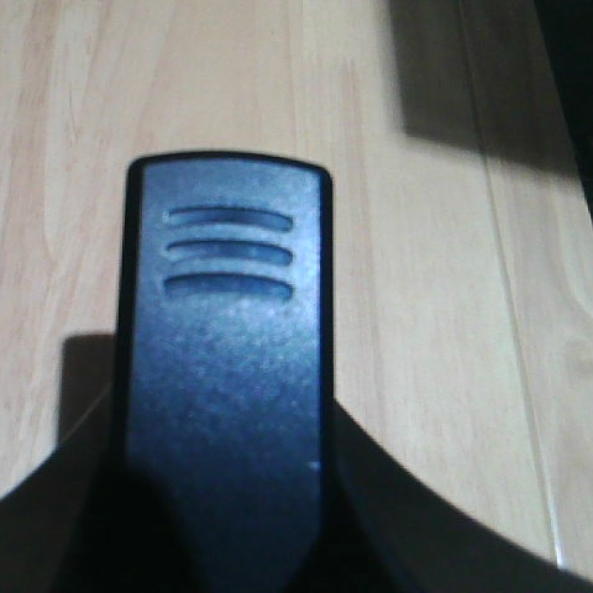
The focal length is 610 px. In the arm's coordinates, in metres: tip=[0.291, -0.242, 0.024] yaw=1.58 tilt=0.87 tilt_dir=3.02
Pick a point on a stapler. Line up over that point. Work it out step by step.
Stapler: pixel (224, 370)
Spot straight below the gripper: (214, 421)
Gap right in the image ~ -0.007 m
Gap up in the image ~ -0.006 m (measured parallel to the ground, though from here the point appears above the landing spot)
Image right, in the arm's axes = (cos(yaw), sin(yaw)) = (cos(1.58), sin(1.58)) = (-0.009, 1.000)
Image up, in the arm's axes = (-sin(yaw), cos(yaw)) = (-1.000, -0.009)
Move = gap right * image right + gap up * image up = -0.007 * (-0.009, 1.000) + (-0.006) * (-1.000, -0.009) = (0.006, -0.007) m
New position = tip + move = (0.291, -0.242) + (0.006, -0.007) = (0.297, -0.249) m
Distance to move = sqrt(0.006**2 + (-0.007)**2) = 0.009 m
Lined up already (within 0.02 m)? 0.009 < 0.02, so yes
